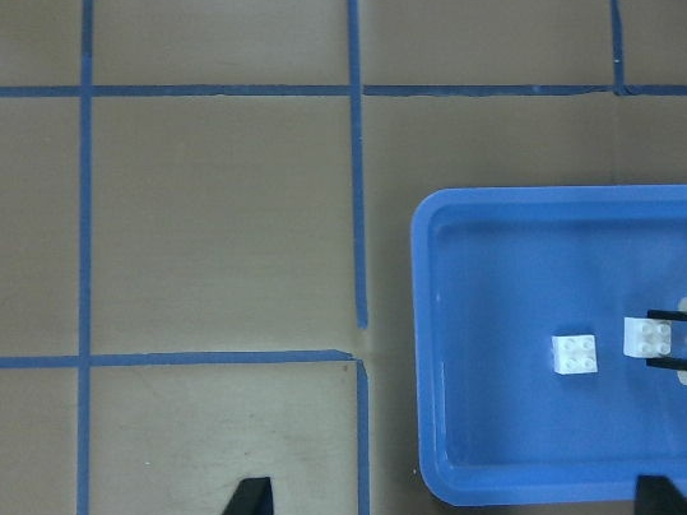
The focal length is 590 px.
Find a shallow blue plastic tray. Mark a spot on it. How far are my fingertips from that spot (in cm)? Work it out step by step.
Where the fingertips would meet: pixel (456, 482), depth ≈ 16.0 cm
Shallow blue plastic tray: pixel (519, 267), depth ≈ 53.5 cm
Forward = object depth - fingertip depth = 53.5 - 16.0 = 37.5 cm
Right of the fingertips ≈ 8.6 cm
Down from the fingertips ≈ -6.0 cm
Total distance = √(forward² + right² + down²) = √(37.5² + 8.6² + (-6.0)²) = 38.9 cm
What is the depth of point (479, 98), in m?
0.55
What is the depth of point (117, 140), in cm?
52.6
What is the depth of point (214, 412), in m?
0.52
